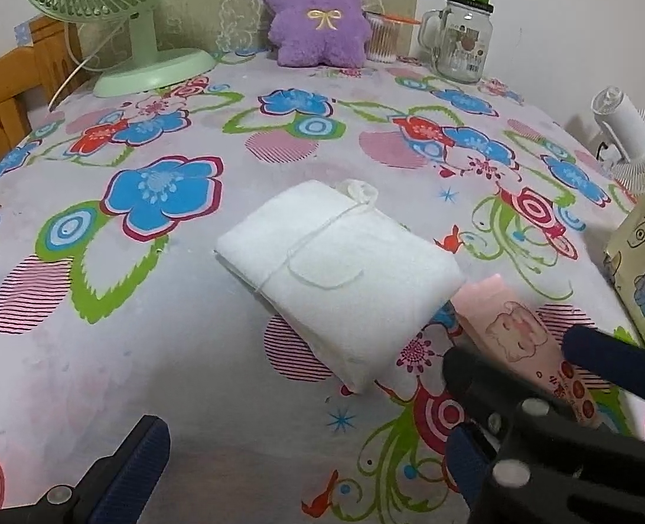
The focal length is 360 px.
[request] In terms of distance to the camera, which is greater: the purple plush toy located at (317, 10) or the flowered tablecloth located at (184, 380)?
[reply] That would be the purple plush toy.
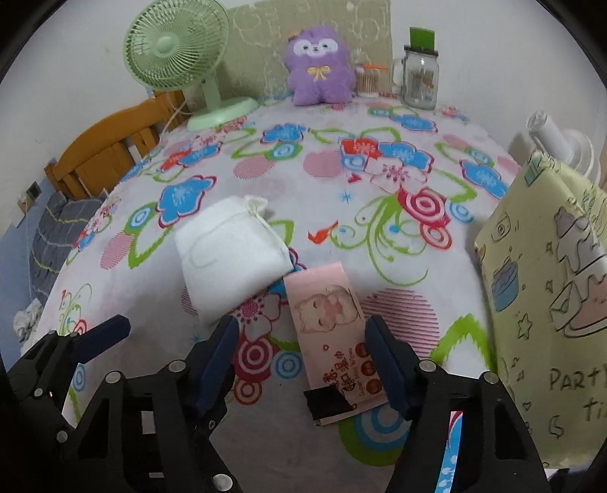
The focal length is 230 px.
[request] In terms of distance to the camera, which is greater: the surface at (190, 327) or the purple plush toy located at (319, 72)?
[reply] That would be the purple plush toy located at (319, 72).
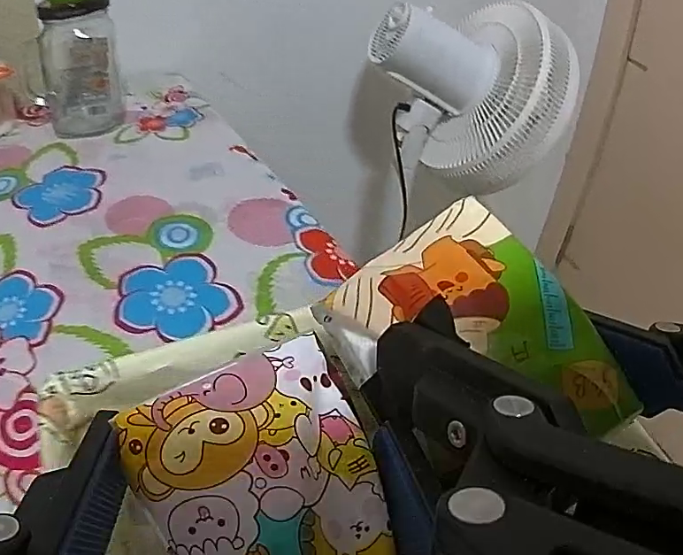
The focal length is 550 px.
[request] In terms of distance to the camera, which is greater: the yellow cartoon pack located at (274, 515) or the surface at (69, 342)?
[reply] That would be the surface at (69, 342).
